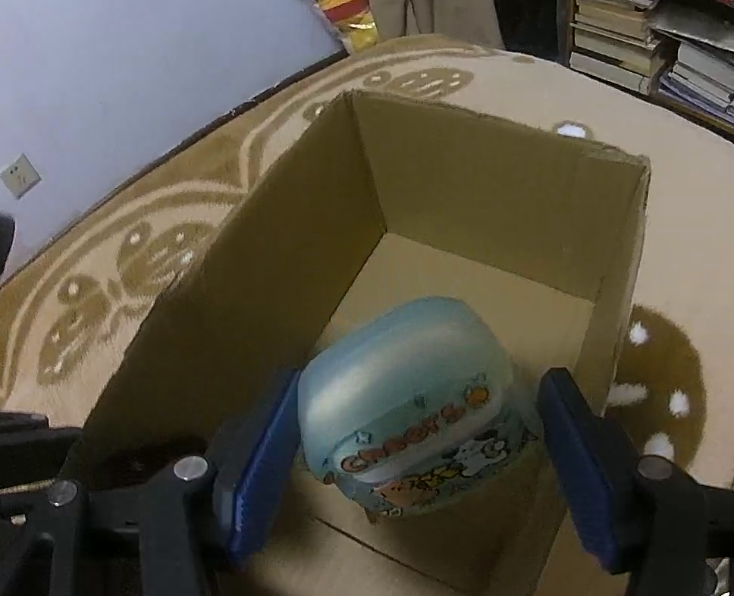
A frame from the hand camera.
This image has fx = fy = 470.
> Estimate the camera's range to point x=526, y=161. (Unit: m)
0.18 meters
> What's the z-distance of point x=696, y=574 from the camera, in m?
0.05 meters
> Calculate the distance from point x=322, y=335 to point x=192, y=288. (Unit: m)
0.10 meters
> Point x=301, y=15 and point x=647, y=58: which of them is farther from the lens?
Point x=301, y=15
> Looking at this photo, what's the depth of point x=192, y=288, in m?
0.17 meters
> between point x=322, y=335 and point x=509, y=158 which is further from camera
Point x=322, y=335
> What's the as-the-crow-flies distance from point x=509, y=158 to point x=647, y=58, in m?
0.90 meters
